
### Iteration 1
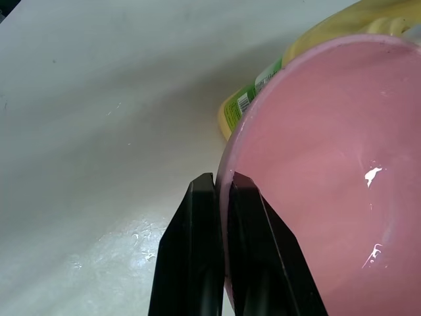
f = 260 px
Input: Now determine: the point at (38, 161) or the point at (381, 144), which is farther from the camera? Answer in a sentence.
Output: Checking the point at (38, 161) against the point at (381, 144), the farther from the camera turns out to be the point at (38, 161).

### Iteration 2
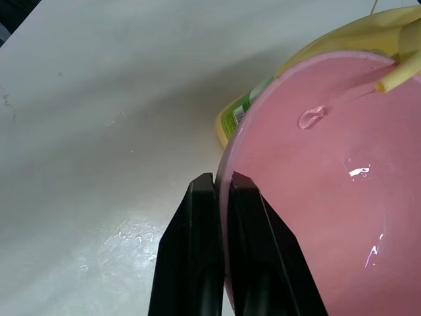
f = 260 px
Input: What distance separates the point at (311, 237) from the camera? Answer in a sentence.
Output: The distance between the camera and the point at (311, 237) comes out to 13.9 cm.
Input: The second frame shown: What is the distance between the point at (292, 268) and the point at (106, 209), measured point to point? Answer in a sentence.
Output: The vector from the point at (292, 268) to the point at (106, 209) has a length of 22.1 cm.
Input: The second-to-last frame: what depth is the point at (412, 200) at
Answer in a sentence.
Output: Seen from the camera, the point at (412, 200) lies at a depth of 14.9 cm.

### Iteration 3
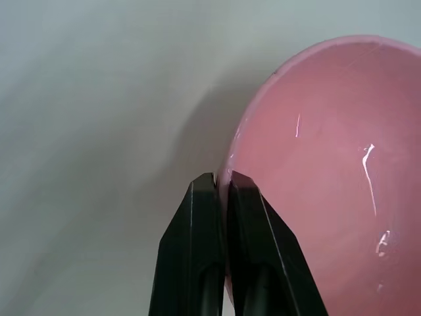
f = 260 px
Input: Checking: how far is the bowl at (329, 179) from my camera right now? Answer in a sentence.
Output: Relative to the camera, the bowl at (329, 179) sits at a depth of 13.9 cm.
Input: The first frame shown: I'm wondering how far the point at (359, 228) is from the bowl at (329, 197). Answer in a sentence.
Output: Measured in 3D, the distance from the bowl at (329, 197) to the point at (359, 228) is 2.8 cm.
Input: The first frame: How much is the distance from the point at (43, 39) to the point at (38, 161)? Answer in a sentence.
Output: The distance of the point at (43, 39) from the point at (38, 161) is about 11.2 cm.
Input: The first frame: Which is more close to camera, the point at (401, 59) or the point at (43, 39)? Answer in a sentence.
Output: Of the point at (43, 39) and the point at (401, 59), the one nearer the lens is the point at (401, 59).
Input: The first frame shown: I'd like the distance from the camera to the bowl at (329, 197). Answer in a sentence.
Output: Along the camera's viewing axis, the bowl at (329, 197) is 14.4 cm out.
